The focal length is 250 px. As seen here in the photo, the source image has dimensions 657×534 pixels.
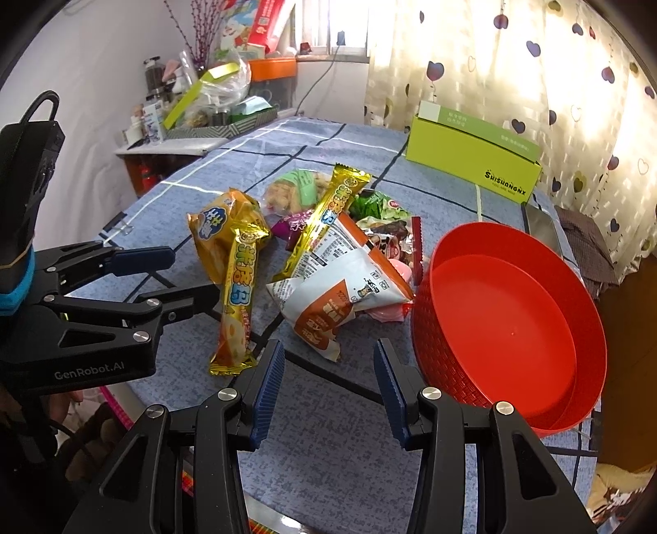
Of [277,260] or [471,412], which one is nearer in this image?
[471,412]

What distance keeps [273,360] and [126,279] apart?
0.25 meters

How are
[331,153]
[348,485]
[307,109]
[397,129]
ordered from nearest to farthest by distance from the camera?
[348,485], [331,153], [397,129], [307,109]

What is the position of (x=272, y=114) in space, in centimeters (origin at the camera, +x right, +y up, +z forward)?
(-17.5, 51.6, 65.5)

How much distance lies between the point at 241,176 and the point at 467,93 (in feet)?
2.12

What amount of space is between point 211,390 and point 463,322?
0.22 metres

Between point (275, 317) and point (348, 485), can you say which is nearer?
point (348, 485)

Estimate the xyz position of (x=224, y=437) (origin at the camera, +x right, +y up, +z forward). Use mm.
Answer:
(-29, -44, 57)

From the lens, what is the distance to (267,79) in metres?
0.61

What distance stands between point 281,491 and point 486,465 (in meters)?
0.13

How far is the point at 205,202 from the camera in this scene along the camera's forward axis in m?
0.33

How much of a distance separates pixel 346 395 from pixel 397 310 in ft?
0.27

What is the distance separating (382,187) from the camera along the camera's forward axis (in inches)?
14.03

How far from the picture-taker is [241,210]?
0.23 meters

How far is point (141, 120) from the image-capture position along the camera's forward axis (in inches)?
27.14

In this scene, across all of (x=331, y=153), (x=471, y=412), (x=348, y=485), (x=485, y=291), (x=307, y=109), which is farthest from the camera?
(x=307, y=109)

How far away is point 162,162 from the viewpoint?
0.91 meters

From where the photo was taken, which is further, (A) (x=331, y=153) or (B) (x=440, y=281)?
(A) (x=331, y=153)

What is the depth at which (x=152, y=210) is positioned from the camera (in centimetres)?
32.3

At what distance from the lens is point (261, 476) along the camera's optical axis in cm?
12.4

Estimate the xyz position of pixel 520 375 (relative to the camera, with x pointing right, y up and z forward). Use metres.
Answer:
(0.173, -0.087, 0.166)

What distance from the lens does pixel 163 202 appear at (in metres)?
0.34
